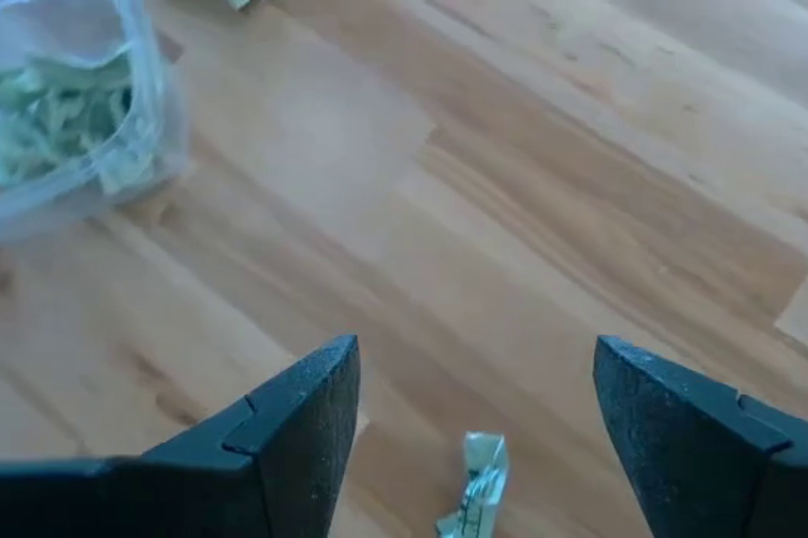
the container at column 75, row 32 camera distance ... 263 millimetres
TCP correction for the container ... left: 209 millimetres; up: 85 millimetres
